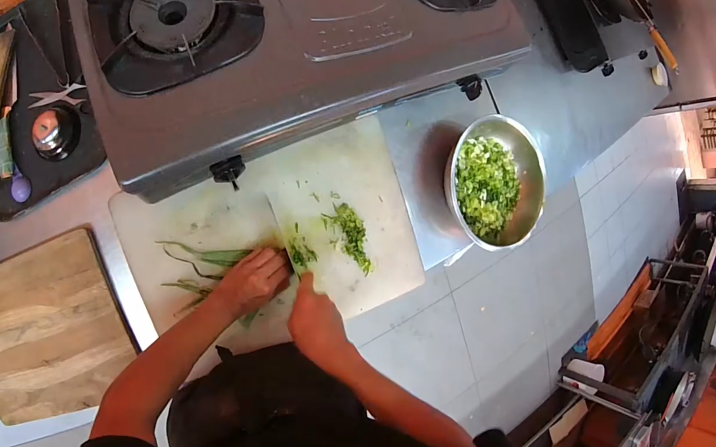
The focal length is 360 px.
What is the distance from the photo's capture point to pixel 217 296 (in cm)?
48.2

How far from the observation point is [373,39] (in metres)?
0.449

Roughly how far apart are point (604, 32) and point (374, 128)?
2.601 feet

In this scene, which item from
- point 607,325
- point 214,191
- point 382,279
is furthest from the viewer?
point 607,325

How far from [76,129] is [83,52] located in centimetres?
17.6

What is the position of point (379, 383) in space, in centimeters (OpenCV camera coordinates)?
(2.9, 19.7, 41.6)

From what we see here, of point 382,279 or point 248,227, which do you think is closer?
point 248,227

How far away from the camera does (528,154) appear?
697 mm

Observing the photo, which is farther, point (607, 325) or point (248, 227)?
point (607, 325)

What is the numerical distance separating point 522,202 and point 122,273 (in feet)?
2.551

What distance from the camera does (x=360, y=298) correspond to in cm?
61.6

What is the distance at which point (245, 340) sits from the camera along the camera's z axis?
52.8 cm

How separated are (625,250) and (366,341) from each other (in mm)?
2317

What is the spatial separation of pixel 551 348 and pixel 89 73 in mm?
2619

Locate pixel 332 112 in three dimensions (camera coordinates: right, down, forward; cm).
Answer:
(-3.1, -14.2, 44.8)

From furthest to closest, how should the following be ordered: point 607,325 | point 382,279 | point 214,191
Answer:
point 607,325, point 382,279, point 214,191

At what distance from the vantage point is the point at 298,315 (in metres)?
0.467

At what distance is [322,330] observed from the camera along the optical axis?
45.1 centimetres

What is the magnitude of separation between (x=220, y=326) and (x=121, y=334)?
181 mm

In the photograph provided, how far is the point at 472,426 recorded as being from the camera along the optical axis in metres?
1.915

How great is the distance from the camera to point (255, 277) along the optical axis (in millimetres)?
491

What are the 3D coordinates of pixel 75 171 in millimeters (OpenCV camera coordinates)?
(-449, -85, 443)

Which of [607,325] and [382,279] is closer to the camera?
[382,279]
